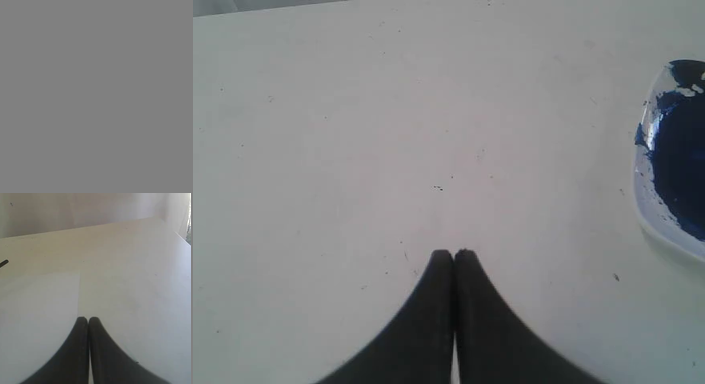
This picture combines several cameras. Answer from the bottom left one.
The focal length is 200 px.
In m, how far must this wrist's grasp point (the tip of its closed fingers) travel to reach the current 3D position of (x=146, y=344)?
0.19

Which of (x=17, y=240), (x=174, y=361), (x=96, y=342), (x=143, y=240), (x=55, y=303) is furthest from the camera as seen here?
(x=17, y=240)

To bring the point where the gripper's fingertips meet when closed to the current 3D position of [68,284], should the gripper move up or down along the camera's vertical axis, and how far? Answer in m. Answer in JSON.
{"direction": "up", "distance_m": 0.037}

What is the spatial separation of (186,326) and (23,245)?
0.52 m

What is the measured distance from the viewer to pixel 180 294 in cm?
36.9

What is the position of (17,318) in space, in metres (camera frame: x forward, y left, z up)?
(0.356, 0.143, -0.055)

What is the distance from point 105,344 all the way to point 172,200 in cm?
80.7

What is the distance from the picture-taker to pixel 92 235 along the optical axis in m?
0.64

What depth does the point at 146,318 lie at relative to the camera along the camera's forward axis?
1.081 feet

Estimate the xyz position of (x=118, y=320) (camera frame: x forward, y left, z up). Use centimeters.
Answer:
(33.1, -3.8, -5.3)

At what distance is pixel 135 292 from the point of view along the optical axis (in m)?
0.38

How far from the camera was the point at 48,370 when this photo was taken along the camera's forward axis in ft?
0.22

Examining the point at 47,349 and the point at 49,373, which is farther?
the point at 47,349

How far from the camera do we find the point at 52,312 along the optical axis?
360 mm

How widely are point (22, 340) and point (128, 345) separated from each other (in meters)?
0.17

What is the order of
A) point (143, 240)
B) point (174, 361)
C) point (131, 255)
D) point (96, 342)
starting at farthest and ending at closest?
point (143, 240), point (131, 255), point (174, 361), point (96, 342)

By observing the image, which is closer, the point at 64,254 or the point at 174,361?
the point at 174,361

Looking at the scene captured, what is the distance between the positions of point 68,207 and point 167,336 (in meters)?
0.62

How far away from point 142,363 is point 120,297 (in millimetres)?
135

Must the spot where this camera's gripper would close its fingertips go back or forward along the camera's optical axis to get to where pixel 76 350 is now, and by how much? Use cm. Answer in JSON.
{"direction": "back", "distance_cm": 3.9}

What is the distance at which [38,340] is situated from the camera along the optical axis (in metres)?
0.31

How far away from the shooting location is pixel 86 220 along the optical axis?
77.4 centimetres

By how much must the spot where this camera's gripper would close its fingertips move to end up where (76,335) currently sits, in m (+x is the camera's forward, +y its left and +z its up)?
(-0.027, 0.004, 0.006)

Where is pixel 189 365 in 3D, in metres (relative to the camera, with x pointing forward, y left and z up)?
(0.261, -0.118, -0.097)

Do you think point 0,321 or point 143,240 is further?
point 143,240

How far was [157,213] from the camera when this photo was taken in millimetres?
775

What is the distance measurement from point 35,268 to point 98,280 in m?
0.18
